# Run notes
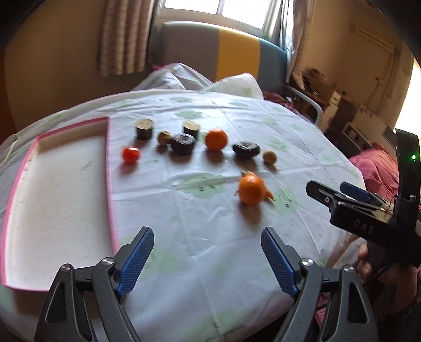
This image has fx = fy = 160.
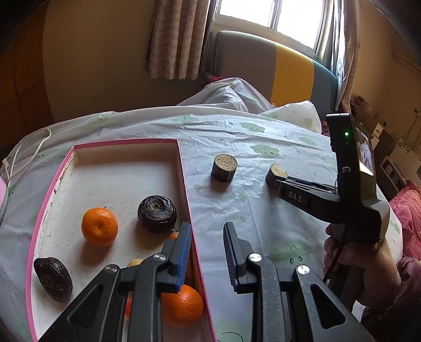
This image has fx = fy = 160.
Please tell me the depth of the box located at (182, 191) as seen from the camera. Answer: ~18.7 cm
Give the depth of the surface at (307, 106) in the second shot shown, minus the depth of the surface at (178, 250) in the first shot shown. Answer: 40.4 cm
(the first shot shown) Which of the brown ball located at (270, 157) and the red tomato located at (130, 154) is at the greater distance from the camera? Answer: the brown ball
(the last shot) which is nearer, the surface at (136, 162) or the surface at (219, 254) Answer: the surface at (219, 254)
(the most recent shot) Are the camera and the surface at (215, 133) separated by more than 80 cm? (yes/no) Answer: no
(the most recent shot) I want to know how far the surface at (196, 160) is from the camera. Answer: ~26.5 cm
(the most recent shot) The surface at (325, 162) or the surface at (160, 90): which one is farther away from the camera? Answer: the surface at (160, 90)
